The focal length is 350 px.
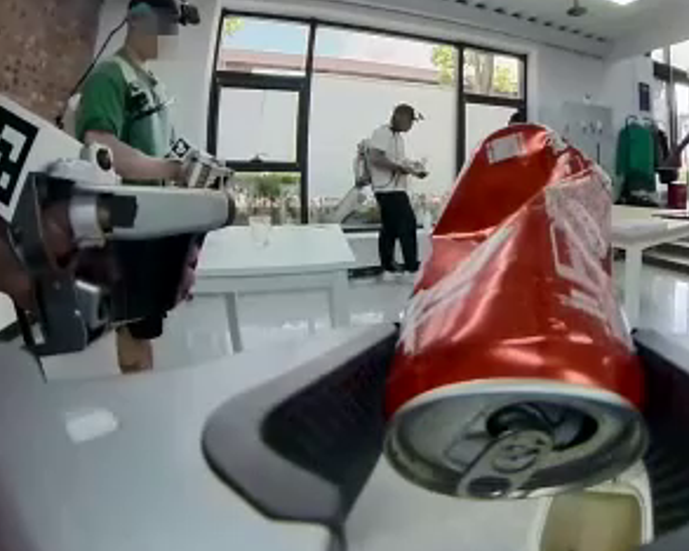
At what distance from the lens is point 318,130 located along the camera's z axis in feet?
11.453

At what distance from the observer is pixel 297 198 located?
3.692 m

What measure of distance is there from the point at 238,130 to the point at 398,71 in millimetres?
1698

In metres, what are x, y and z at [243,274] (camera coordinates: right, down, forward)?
(-0.289, 0.002, 1.124)

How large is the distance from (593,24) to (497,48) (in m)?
1.228

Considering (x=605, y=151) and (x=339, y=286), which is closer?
(x=339, y=286)

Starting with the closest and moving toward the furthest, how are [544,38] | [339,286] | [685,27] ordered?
[339,286], [685,27], [544,38]

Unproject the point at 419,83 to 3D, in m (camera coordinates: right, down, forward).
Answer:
(0.666, -1.992, 3.382)

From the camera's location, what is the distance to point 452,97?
344.2 centimetres

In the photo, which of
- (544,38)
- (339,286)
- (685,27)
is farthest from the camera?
(544,38)

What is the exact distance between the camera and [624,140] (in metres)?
3.279

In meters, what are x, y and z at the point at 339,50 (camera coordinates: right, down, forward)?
(-0.212, -2.168, 3.245)

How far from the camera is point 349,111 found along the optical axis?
11.322ft

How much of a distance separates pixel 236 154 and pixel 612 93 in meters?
4.557

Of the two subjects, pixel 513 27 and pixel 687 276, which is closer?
pixel 687 276

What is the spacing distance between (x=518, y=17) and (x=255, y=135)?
3058mm

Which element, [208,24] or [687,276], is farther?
[208,24]

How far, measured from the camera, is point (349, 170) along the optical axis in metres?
3.630

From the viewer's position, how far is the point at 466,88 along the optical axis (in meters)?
3.403

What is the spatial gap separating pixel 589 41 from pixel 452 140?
7.381 ft

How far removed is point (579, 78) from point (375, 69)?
2549 mm

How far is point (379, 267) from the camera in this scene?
3617 millimetres

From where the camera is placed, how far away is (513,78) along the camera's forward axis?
337.8 centimetres
